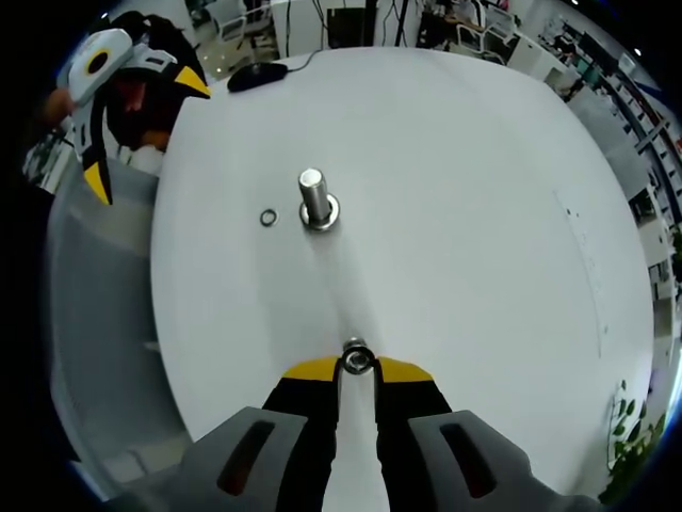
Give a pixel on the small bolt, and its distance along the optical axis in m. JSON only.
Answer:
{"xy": [357, 357], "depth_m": 0.124}

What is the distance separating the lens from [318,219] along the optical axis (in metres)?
0.190

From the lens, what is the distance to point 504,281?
194 mm

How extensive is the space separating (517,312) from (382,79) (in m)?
0.388

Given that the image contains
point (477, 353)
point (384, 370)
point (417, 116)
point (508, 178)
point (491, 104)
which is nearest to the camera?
point (384, 370)

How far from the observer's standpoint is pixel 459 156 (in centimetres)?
23.7

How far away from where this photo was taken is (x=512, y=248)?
0.669ft

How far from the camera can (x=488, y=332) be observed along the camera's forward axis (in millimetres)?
180

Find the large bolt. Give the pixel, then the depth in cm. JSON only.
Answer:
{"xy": [317, 200], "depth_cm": 16.2}

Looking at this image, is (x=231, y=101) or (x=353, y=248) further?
(x=231, y=101)

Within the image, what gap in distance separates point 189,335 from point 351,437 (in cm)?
18.5

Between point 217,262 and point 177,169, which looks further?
point 177,169

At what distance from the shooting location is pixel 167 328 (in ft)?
0.593

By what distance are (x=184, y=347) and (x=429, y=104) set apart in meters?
0.447

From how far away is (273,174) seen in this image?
227 mm

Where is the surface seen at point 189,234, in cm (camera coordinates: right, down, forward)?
(-18.0, -3.0, 20.9)

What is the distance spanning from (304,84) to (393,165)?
0.223 metres

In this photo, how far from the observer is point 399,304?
18.9cm

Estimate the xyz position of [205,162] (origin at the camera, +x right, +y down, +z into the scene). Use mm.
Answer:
(-190, -131, 237)

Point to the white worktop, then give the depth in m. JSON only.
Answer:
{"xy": [480, 213], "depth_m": 0.214}
